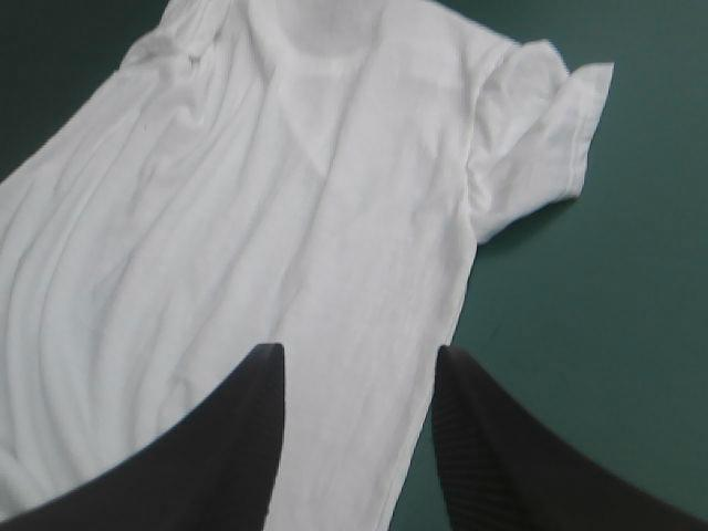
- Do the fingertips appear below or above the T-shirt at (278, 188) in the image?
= below
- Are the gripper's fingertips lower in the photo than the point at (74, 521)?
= no
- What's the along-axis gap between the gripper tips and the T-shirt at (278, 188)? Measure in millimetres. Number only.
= 321
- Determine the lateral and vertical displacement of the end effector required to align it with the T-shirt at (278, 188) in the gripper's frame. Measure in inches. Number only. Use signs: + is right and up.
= -2.4, -1.7
